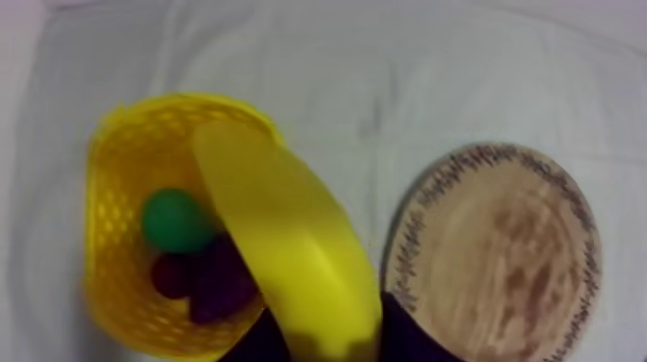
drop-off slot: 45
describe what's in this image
A gripper holds a banana over a white cloth, with a yellow basket of green, red and purple items on the left and a round wooden board on the right.

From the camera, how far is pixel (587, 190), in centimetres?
44.2 centimetres

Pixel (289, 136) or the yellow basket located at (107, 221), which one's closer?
the yellow basket located at (107, 221)

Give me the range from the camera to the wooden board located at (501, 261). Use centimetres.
43.1 centimetres

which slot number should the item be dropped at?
slot 45

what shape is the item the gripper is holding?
long and curved

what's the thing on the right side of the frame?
It's a wooden board or plate with a dark pattern around its rim.

